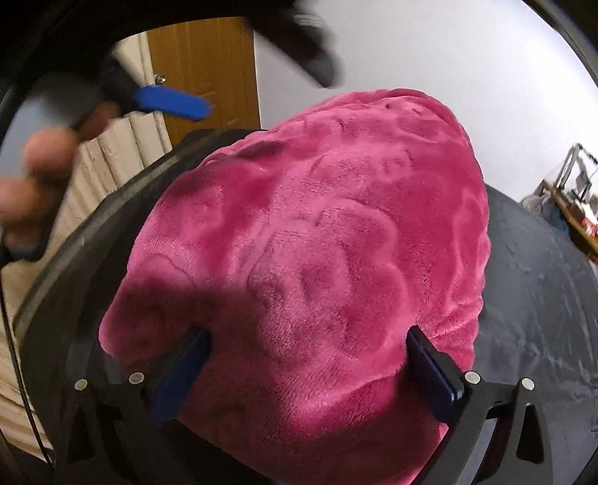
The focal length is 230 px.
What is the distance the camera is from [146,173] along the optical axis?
0.41 m

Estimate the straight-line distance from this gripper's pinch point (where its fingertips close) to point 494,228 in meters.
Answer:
0.36

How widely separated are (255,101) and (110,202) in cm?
160.5

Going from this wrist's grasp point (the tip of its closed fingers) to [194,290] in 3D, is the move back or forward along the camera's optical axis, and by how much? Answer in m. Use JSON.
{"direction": "back", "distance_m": 0.023}

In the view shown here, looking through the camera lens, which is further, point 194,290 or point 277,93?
point 277,93

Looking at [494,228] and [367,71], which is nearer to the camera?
[494,228]

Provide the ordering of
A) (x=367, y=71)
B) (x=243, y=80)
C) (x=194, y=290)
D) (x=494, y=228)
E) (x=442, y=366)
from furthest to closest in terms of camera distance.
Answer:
(x=243, y=80), (x=367, y=71), (x=494, y=228), (x=194, y=290), (x=442, y=366)

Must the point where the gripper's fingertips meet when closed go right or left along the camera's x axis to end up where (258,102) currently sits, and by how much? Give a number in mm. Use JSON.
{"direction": "left", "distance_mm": 328}

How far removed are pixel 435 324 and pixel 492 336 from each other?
173 mm

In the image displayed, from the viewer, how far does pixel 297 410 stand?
7.6 cm

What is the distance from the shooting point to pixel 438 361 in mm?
74

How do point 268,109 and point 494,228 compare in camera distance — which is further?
point 268,109

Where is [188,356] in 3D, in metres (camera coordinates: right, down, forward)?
(-0.045, 0.039, 0.081)

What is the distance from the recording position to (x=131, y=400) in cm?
5.0

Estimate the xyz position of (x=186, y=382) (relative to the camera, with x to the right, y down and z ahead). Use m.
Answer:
(-0.046, 0.049, 0.076)

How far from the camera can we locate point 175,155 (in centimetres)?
45.8

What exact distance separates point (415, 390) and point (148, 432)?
10.1 cm

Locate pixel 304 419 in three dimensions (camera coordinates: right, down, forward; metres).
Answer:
(0.002, 0.062, 0.075)

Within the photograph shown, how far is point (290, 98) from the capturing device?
1358mm

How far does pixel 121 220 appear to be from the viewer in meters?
0.31

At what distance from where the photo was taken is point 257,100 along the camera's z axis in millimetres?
1493

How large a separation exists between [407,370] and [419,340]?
0.60 inches

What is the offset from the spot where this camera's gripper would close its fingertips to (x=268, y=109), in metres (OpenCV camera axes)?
(-0.244, -1.188, 1.360)

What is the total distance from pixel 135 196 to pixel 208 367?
41.6 centimetres

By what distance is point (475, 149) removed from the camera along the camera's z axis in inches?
40.95

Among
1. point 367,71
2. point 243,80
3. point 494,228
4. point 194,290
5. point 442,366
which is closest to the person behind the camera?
point 442,366

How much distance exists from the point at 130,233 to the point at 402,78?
4.964ft
